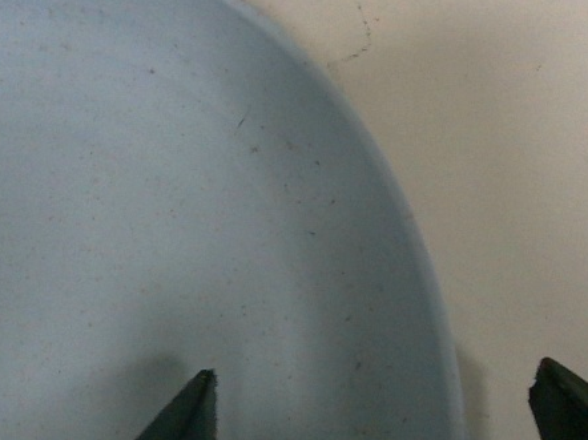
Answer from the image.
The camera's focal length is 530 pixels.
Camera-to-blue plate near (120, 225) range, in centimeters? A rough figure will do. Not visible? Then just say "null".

12 centimetres

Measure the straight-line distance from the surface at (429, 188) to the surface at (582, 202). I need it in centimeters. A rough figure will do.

4 centimetres

